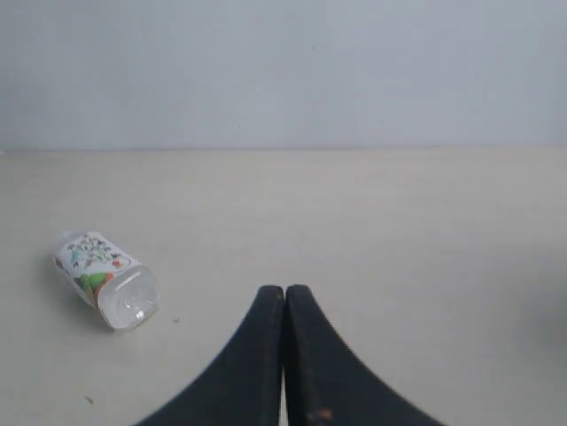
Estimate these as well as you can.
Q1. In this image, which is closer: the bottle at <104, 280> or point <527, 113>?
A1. the bottle at <104, 280>

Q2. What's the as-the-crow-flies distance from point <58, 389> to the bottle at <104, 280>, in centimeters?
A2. roughly 10.9 cm

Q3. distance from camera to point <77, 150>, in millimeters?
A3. roughly 933 mm

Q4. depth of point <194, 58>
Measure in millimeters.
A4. roughly 726 mm

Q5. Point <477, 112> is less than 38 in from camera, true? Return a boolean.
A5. true

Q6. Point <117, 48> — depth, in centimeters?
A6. roughly 75.7 cm

